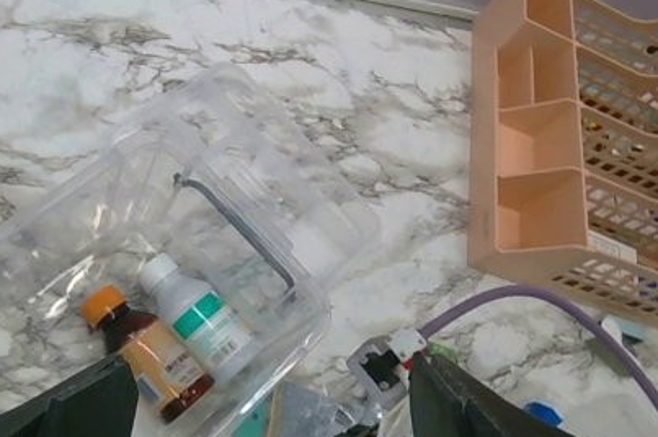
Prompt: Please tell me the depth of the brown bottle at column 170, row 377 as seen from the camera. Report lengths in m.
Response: ~0.418 m

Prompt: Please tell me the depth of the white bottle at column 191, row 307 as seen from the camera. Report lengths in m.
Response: ~0.440 m

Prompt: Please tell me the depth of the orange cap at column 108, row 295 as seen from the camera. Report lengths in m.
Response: ~0.429 m

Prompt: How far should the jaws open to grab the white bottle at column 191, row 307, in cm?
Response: ~3.7 cm

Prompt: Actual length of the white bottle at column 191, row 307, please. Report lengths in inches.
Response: ~3.9 in

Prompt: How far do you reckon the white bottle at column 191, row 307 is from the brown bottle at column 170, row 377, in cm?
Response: ~5.1 cm

